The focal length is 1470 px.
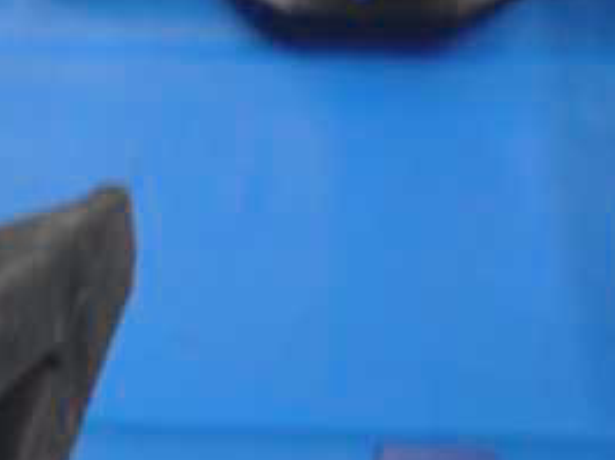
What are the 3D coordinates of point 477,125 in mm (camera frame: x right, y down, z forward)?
(82, -50, 706)

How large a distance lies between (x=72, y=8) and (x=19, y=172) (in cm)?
14.2

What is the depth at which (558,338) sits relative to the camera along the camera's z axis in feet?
1.923

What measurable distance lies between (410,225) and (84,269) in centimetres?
49.9

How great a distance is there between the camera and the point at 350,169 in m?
0.676

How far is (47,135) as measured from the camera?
69.7 centimetres

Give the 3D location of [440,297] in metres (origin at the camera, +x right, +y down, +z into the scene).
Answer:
(0.055, 0.028, 0.606)

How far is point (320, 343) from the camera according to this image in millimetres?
582

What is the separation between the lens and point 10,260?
13.4 cm

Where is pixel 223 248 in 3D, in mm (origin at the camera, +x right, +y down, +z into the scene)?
(-36, 8, 629)

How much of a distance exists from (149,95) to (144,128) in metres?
0.028

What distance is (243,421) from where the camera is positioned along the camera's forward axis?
1.793 ft

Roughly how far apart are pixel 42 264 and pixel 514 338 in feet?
1.518

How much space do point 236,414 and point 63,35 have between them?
0.959ft

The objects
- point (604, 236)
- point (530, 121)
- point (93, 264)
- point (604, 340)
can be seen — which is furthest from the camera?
point (530, 121)

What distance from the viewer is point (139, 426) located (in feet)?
1.784

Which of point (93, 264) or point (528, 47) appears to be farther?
point (528, 47)

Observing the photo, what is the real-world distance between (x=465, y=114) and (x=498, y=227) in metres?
0.090

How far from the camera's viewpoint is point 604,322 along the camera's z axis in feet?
1.945

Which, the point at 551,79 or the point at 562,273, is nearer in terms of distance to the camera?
the point at 562,273

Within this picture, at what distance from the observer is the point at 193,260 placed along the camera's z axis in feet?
2.045

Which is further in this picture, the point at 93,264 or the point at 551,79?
the point at 551,79

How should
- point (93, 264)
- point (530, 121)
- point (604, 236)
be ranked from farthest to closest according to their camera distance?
point (530, 121), point (604, 236), point (93, 264)
